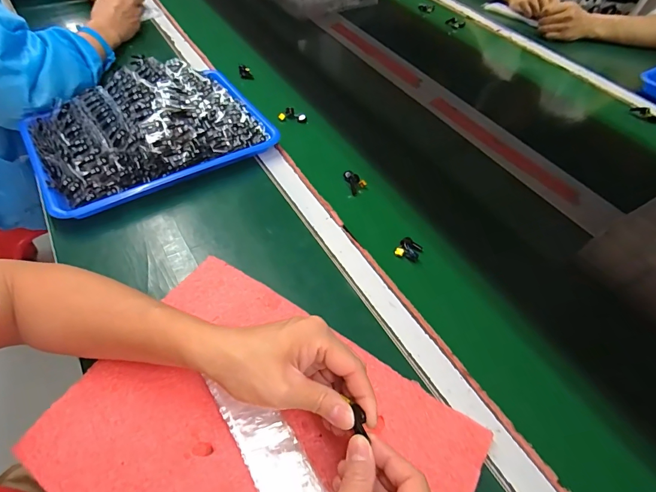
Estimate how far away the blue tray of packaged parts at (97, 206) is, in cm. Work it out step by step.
Edge pixels: (34, 177), (257, 108)
Actual size ≈ 35.5 cm
Size in the image = √((257 − 34)² + (177 − 108)²) = 233 px
Focal length ≈ 380 px
Depth = focal length × actual size / size in the image = 380 × 35.5 / 233 = 57.9 cm
